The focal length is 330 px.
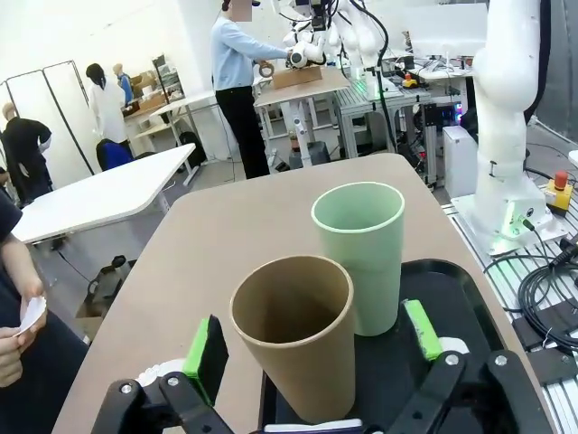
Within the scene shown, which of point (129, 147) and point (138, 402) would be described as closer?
point (138, 402)

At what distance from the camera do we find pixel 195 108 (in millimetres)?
3590

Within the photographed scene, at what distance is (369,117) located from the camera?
2.20 metres

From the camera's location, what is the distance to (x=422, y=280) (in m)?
0.40

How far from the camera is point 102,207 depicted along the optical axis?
3.312 ft

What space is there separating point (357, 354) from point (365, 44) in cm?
189.2

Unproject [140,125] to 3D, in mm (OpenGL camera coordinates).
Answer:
(-1935, 1249, -3908)

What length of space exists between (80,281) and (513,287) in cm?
272.0

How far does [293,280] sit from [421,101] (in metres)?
2.02

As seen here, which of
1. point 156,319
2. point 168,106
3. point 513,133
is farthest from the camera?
point 168,106

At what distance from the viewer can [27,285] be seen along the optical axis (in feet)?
1.39

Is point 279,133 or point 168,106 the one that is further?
point 279,133

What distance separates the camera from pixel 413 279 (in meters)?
0.41

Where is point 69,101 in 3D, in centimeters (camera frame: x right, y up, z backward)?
(-351.3, 191.2, -423.6)

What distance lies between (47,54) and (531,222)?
230.98 inches

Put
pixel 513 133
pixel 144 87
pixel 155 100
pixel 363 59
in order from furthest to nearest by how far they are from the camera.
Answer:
pixel 144 87 > pixel 155 100 > pixel 363 59 > pixel 513 133

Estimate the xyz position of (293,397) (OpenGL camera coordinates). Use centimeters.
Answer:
(0.6, -14.6, -24.2)

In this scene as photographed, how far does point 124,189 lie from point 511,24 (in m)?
1.23

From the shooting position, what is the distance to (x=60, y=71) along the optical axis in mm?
3989

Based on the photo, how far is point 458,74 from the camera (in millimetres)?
1720

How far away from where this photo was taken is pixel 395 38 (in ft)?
11.94

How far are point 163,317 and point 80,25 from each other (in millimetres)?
5853

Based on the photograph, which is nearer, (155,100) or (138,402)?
(138,402)
